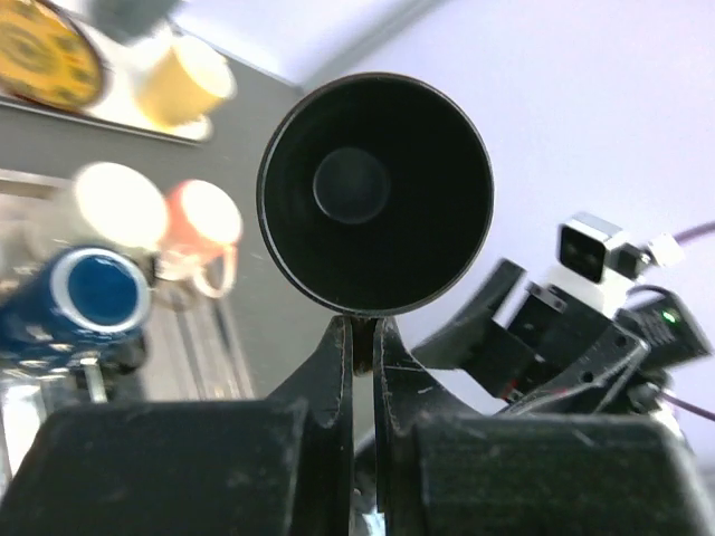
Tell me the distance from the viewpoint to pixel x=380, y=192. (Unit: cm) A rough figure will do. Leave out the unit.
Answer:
16
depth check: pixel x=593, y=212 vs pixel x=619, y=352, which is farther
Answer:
pixel x=593, y=212
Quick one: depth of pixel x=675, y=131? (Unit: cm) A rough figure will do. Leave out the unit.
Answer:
71
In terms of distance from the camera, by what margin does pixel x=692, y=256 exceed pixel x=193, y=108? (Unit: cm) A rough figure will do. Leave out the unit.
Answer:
17
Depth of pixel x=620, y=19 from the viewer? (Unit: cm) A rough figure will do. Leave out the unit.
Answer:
73
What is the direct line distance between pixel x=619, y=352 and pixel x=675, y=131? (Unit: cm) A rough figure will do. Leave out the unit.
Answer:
62
